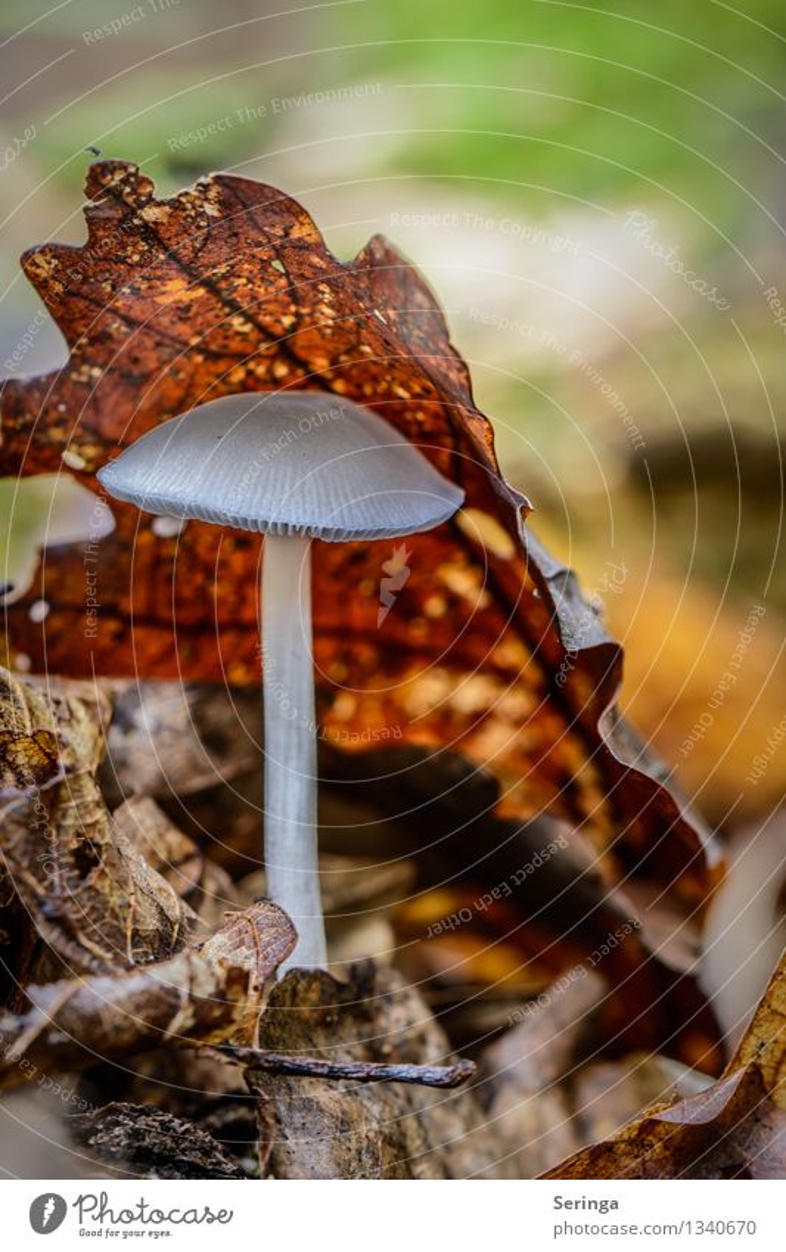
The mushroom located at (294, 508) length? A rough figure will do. Around 6 centimeters.
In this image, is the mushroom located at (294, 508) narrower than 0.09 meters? Yes.
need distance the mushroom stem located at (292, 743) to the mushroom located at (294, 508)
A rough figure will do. Around 3 centimeters.
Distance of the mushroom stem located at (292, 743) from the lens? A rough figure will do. Around 18 centimeters.
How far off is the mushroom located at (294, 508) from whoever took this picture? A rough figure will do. Around 16 centimeters.
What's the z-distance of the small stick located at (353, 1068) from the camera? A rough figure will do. Around 15 centimeters.
